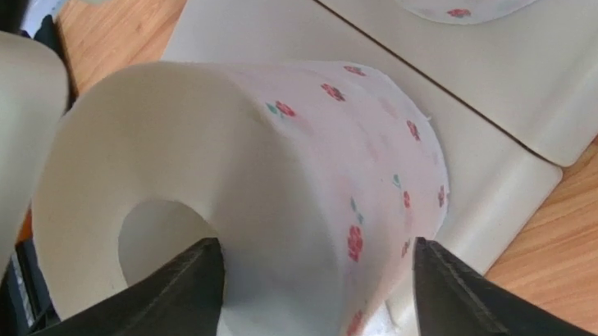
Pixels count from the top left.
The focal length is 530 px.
distance from fingertips to the white roll seen at (293, 147)?
4 centimetres
